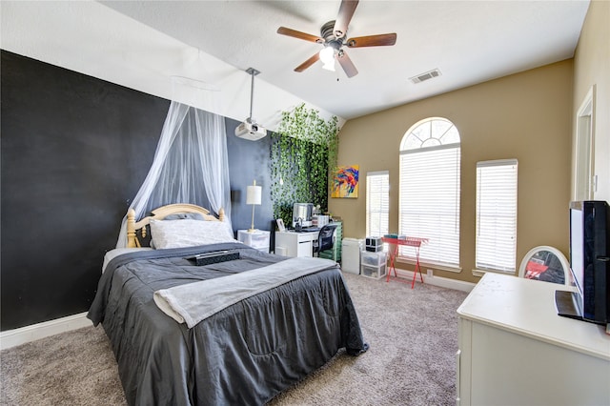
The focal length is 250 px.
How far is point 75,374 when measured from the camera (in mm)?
1795

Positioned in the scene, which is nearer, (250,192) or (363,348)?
(363,348)

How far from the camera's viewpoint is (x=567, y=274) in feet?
8.62

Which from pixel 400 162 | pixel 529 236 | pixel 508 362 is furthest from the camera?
pixel 400 162

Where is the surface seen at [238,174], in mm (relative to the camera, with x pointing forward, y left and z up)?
(3924, 1057, 449)

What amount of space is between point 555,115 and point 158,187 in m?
4.77

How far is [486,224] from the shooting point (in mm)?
3387

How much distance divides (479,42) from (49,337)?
5.10 metres

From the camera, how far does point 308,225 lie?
460 cm

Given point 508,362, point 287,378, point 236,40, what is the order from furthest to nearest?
point 236,40 > point 287,378 > point 508,362

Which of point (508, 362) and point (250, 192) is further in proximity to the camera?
point (250, 192)

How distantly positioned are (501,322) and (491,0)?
97.5 inches

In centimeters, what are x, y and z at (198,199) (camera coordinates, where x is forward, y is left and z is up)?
(330, 142, 4)

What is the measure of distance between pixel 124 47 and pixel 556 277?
16.9ft

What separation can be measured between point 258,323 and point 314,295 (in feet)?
1.62

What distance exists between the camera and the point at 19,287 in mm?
2205

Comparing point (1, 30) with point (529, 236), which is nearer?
point (1, 30)

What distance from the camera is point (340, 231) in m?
4.93

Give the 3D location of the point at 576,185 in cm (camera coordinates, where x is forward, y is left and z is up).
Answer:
(245, -270, 18)

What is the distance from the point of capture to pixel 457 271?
3588 mm

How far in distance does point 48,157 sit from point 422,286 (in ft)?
15.5

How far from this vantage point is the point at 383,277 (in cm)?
412

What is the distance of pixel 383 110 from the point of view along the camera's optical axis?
14.5 feet
